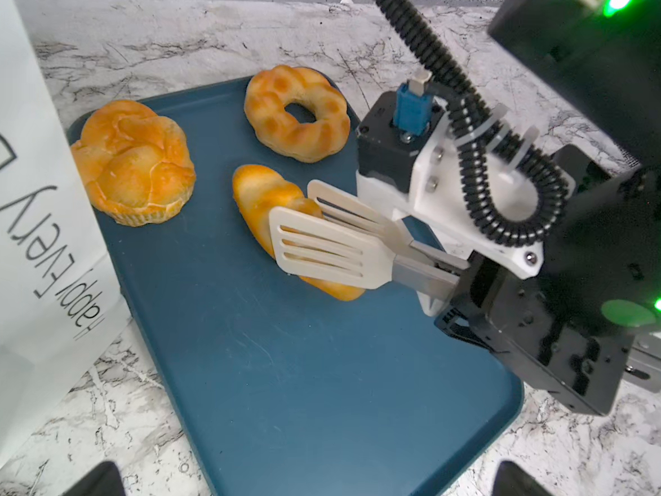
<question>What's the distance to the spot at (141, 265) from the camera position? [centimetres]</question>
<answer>27.7 cm</answer>
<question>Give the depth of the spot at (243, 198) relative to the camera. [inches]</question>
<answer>11.8 in</answer>
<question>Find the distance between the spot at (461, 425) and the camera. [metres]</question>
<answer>0.314 m</answer>
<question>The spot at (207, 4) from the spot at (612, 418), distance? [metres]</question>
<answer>0.579 m</answer>
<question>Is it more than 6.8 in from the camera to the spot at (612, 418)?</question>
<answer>Yes</answer>
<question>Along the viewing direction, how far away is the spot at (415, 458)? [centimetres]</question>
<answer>29.0 cm</answer>
